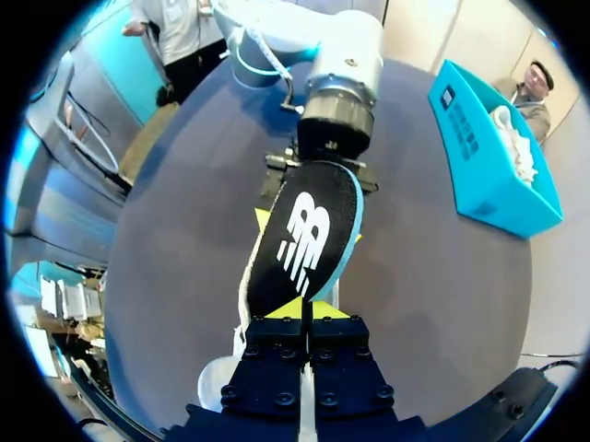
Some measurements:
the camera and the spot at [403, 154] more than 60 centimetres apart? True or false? False
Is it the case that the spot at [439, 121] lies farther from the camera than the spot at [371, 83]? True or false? True
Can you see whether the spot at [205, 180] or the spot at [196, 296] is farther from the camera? spot at [205, 180]
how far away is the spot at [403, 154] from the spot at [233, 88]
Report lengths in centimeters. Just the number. 42
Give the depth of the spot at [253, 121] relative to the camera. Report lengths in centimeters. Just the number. 32
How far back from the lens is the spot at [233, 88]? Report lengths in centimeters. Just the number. 37
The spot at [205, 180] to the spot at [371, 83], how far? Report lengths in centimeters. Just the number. 28
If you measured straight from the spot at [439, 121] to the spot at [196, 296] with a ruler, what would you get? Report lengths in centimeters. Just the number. 58
